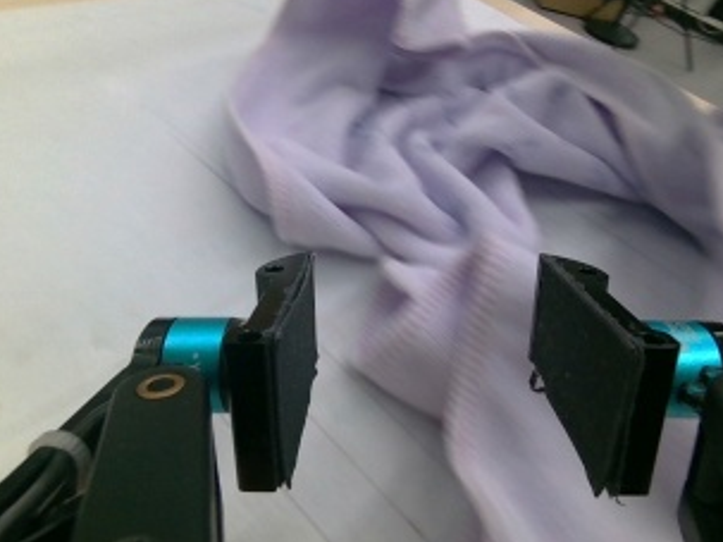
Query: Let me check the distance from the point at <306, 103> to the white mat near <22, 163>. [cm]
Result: That's roughly 11.5 centimeters.
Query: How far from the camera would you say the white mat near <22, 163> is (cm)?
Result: 20.5 centimeters.
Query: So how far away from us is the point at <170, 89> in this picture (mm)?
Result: I'd estimate 258 millimeters.
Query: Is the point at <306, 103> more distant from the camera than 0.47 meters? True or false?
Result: False.
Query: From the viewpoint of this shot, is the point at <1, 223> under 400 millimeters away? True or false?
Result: True.
